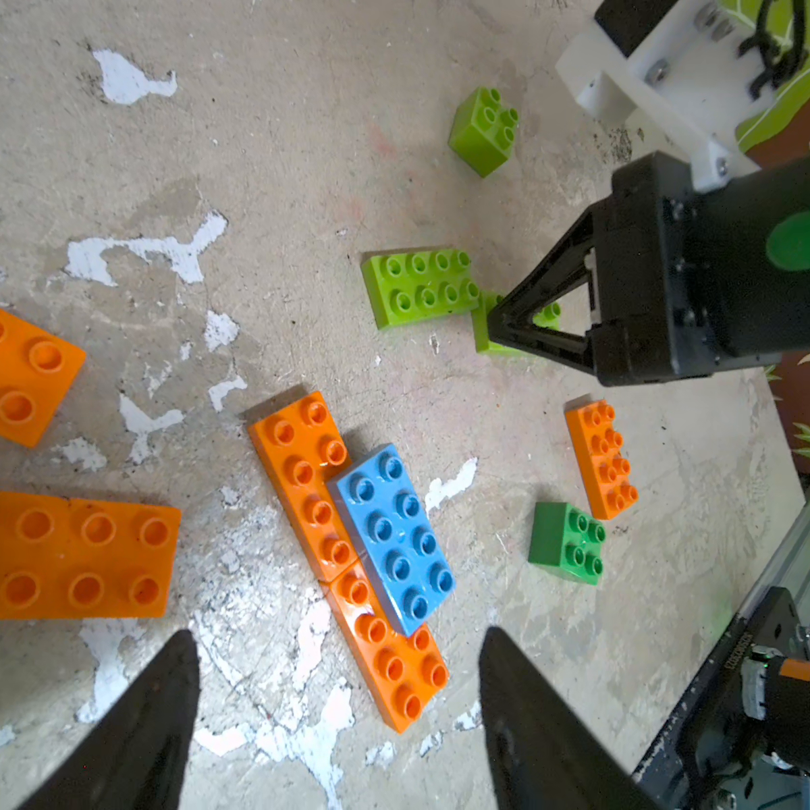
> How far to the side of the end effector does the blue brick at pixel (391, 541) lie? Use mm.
right: 19
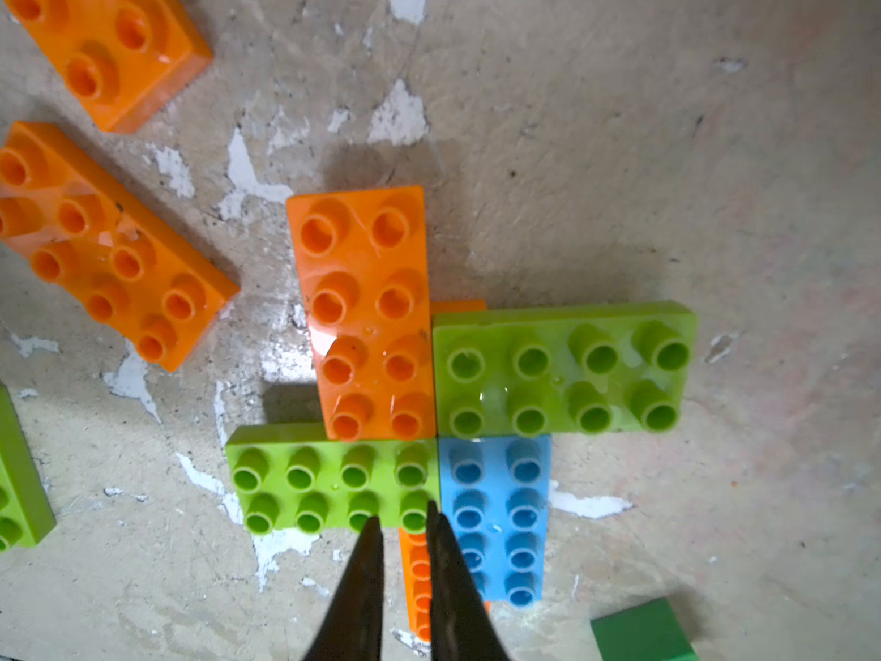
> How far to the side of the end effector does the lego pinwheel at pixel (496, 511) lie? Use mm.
right: 28
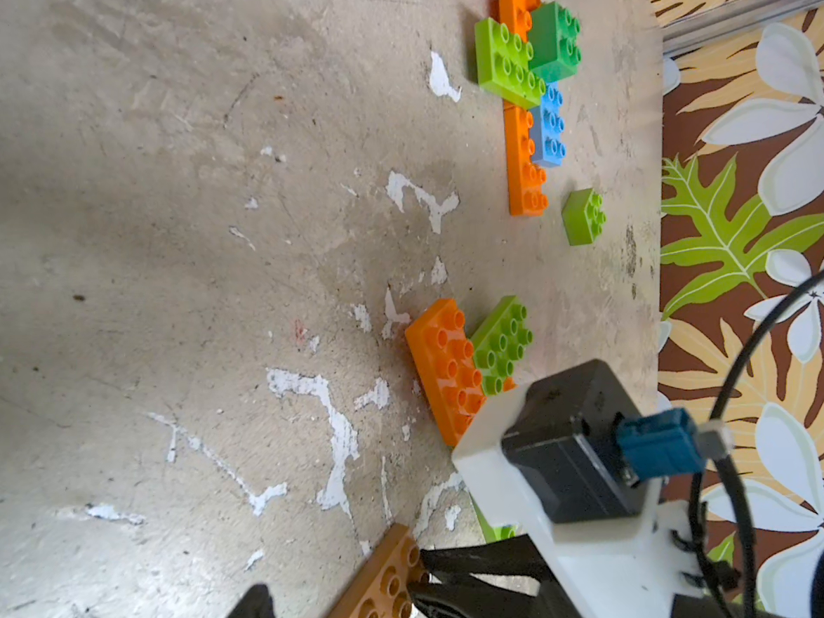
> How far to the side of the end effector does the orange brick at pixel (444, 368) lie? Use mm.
right: 17
